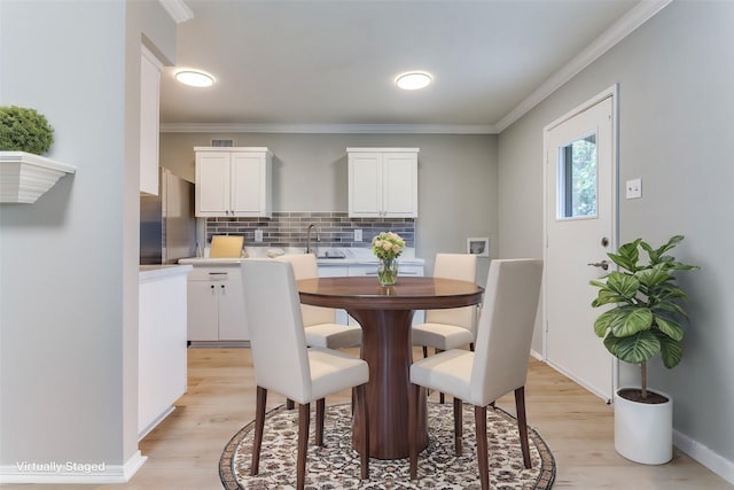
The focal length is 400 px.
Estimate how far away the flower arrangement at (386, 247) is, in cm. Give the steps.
Edge pixels: (371, 244), (405, 244)
Real span: about 18.9 cm
Span in pixels = 405 - 371 = 34 px
Depth = focal length * real span / span in pixels = 400 * 18.9 / 34 = 222.4 cm
